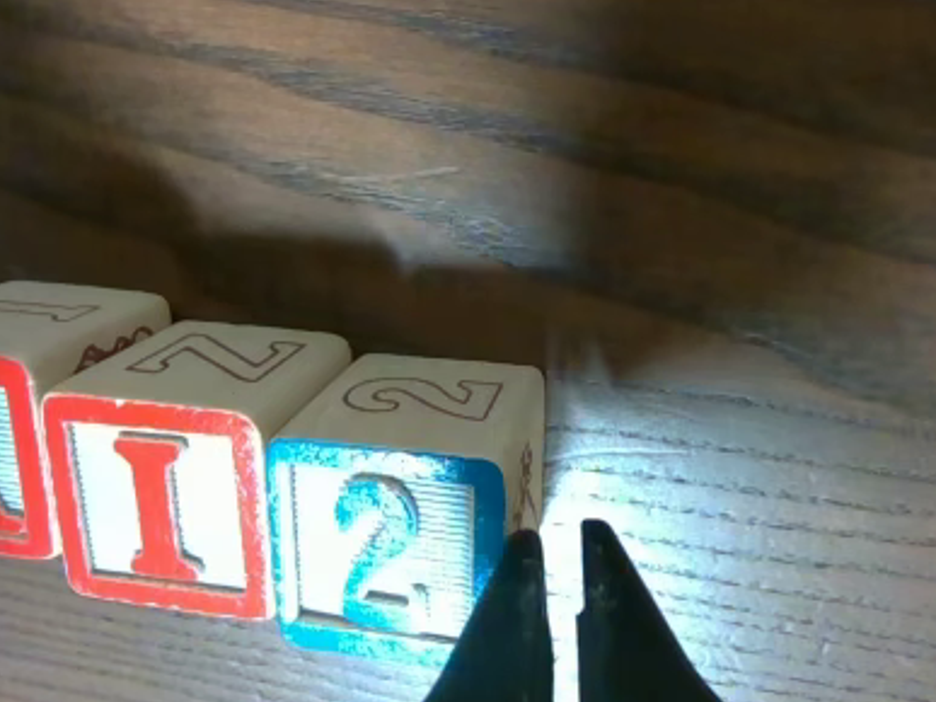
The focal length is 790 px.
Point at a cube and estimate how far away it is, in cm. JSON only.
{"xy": [405, 461], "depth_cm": 9.1}
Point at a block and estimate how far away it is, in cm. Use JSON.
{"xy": [163, 419], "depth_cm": 9.4}
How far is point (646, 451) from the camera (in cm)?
11.9
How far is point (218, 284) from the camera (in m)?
0.122
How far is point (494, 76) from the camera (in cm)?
10.7
